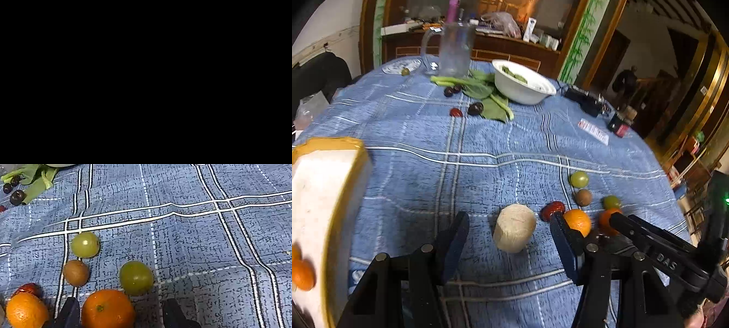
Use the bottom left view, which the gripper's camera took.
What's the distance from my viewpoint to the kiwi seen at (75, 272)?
0.161 metres
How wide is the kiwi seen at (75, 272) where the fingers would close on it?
0.024 metres
